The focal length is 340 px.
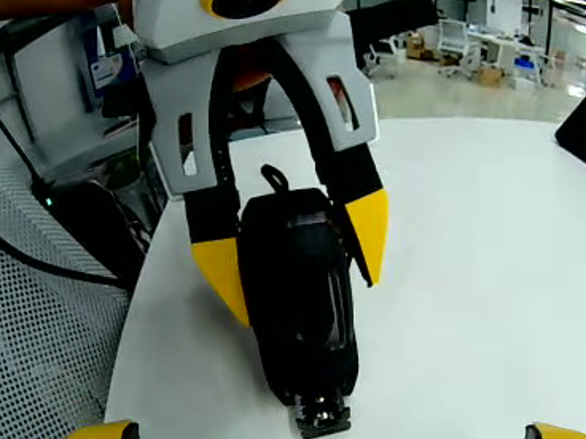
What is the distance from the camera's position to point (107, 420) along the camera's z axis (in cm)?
15.6

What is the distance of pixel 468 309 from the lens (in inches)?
7.34

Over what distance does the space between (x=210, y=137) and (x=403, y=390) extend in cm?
15.6

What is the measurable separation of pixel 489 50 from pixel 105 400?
4.550 metres

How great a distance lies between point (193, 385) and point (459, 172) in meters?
0.317

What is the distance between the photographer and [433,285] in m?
0.208

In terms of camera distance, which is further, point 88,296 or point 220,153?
point 88,296

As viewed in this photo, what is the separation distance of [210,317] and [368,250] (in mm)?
120

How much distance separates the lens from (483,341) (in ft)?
0.545

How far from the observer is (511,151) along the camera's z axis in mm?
363

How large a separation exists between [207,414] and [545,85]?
5.092m

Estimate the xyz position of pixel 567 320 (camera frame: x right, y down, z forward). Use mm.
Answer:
(181, 62, 161)

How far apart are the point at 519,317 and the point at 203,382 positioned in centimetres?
20.1

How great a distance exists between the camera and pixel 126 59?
1.977 metres

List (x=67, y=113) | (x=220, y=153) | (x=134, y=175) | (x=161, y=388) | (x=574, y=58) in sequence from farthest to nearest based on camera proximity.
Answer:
(x=574, y=58) > (x=67, y=113) > (x=134, y=175) > (x=161, y=388) > (x=220, y=153)

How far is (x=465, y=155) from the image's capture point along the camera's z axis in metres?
0.361

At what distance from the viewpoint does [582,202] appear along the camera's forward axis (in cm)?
26.1

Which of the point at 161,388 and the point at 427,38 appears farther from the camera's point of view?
the point at 427,38

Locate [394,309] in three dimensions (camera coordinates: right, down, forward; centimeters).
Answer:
(6.3, 5.6, 19.8)

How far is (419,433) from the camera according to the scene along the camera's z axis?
0.131 meters

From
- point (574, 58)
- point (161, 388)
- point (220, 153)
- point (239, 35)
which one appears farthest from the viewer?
point (574, 58)

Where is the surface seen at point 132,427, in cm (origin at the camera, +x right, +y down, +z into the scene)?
(-6.2, 7.3, 9.7)

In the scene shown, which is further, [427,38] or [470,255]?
[427,38]
